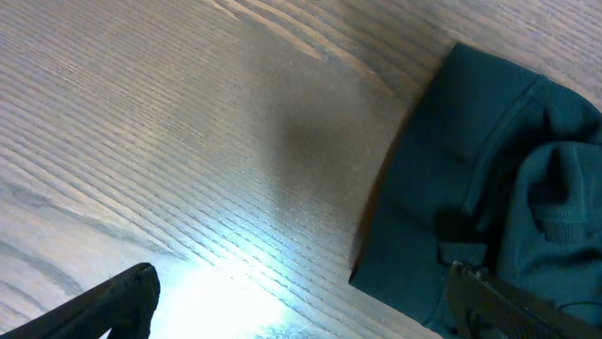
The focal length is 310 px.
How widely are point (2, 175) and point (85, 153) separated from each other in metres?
0.065

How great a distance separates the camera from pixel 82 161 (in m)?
0.232

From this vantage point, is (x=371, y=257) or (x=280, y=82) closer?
(x=371, y=257)

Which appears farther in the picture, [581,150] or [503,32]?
[503,32]

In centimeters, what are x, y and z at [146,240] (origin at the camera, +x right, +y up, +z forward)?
(-11.8, -5.3, 22.8)

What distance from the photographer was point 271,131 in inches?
9.23

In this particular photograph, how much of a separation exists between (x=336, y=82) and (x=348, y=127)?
3.7 centimetres

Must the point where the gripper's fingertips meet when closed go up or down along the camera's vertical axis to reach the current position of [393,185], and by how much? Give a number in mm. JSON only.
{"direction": "up", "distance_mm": 22}

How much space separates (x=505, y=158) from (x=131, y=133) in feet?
0.924

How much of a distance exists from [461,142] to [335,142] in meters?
0.095

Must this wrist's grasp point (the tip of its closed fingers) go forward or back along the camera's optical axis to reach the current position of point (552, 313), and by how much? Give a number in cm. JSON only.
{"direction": "back", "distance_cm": 3.3}

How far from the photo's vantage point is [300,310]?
8.86 inches

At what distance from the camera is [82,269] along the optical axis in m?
0.227

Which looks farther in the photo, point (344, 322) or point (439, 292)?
point (344, 322)

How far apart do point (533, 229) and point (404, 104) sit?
0.392 ft

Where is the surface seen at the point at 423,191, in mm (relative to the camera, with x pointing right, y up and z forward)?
(89, -16, 225)

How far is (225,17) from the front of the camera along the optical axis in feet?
0.789

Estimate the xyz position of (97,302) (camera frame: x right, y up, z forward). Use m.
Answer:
(-0.046, -0.030, 0.068)

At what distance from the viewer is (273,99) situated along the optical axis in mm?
236

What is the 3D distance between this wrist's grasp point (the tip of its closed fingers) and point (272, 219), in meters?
0.137

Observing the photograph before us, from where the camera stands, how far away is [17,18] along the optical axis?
9.46 inches

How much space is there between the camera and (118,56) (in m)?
0.238

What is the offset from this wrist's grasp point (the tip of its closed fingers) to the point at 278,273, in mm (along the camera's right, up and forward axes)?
(-17, -43, 132)

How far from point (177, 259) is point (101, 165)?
93mm

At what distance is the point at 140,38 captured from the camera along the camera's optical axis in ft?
0.785
